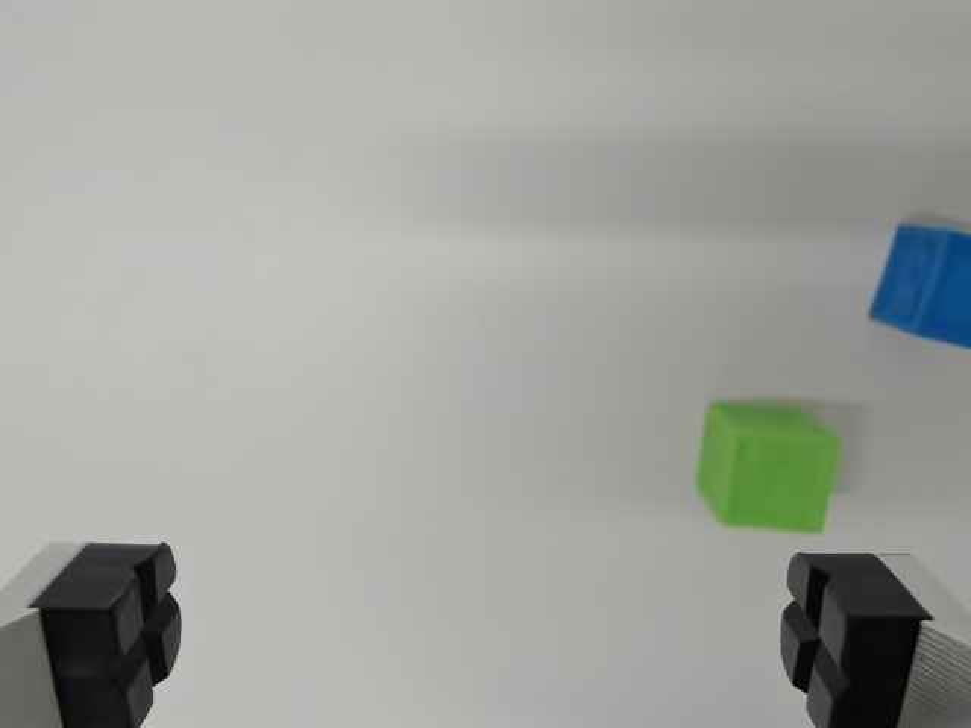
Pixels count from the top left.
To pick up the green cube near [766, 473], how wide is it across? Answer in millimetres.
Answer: I'd put it at 71 mm.
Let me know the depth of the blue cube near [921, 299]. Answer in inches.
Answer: I'd say 15.3 in.
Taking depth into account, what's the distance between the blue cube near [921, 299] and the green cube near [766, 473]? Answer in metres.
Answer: Roughly 0.116 m.
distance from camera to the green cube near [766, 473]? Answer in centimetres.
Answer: 40.6 cm or so.
